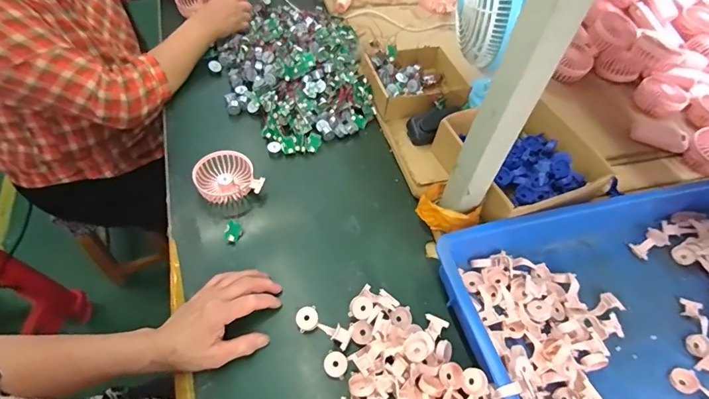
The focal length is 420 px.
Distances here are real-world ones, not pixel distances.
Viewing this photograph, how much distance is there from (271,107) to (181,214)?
236 mm

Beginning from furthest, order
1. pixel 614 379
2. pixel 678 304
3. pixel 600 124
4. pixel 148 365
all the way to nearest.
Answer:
1. pixel 600 124
2. pixel 678 304
3. pixel 614 379
4. pixel 148 365

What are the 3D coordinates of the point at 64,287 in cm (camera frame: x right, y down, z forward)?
(-74.0, 22.4, 106.1)

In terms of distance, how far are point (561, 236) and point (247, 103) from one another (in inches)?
22.59

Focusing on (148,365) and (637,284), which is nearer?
(148,365)

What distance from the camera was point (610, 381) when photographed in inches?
20.60

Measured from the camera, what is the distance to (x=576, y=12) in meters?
0.37

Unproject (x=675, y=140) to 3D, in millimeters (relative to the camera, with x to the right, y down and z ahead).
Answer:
(575, -105, 744)

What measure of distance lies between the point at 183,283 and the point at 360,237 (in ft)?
0.84

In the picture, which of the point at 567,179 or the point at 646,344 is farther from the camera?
the point at 567,179

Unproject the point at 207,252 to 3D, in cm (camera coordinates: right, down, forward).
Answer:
(-21.0, 7.5, 59.4)

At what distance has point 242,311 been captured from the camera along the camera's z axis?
0.51 meters

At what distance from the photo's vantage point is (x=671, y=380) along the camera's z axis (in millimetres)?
521

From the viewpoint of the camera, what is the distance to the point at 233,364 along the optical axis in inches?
19.94

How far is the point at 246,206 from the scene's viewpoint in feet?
2.11

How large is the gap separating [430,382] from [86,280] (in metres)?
1.00

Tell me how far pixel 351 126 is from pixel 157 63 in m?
0.36

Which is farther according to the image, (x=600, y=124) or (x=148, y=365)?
(x=600, y=124)

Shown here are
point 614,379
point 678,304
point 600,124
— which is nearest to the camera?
point 614,379

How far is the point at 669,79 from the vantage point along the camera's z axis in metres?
0.82

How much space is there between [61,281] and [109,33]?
622 millimetres

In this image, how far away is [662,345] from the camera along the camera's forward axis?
548 mm

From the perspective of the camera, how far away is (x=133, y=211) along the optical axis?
1052 mm
